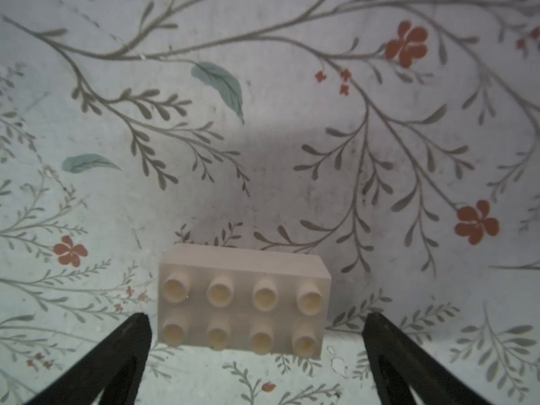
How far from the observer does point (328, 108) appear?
0.308 ft

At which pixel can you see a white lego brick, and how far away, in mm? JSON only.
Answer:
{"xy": [243, 301], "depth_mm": 83}

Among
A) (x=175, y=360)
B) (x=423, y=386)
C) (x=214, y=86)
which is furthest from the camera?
(x=175, y=360)

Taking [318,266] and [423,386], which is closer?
[423,386]

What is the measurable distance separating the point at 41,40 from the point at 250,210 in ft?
0.345

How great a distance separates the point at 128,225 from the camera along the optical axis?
9.8 centimetres

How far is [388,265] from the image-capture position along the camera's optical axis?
0.351ft

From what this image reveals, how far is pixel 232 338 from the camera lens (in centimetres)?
8.5

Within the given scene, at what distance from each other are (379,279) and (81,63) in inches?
6.06

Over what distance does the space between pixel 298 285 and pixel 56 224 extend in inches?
4.29

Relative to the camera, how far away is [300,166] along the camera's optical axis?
97mm

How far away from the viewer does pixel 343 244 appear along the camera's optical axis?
0.104 meters

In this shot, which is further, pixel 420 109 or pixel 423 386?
pixel 420 109

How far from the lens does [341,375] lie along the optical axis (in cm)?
11.6

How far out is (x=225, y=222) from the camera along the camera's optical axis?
0.100 meters

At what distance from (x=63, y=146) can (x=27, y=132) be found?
0.016m

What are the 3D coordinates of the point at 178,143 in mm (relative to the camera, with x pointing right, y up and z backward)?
(-39, 23, -93)

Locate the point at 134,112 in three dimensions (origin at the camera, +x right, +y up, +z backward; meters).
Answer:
(-0.057, 0.035, -0.090)
